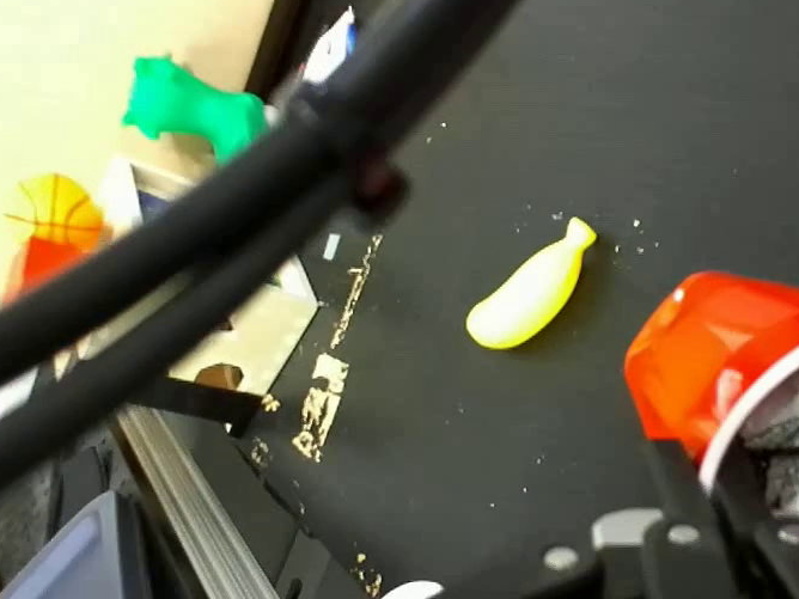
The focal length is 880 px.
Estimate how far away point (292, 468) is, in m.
0.66
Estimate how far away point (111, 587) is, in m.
0.58
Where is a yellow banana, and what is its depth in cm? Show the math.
Location: (505, 318)
Edge pixels: (479, 343), (596, 238)
Size in pixels = √((596 − 479)² + (343 − 238)²) = 157 px
True size ≈ 8.5 cm
Depth = focal length × true size / size in pixels = 880 × 8.5 / 157 = 47.6 cm
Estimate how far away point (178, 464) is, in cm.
77.5
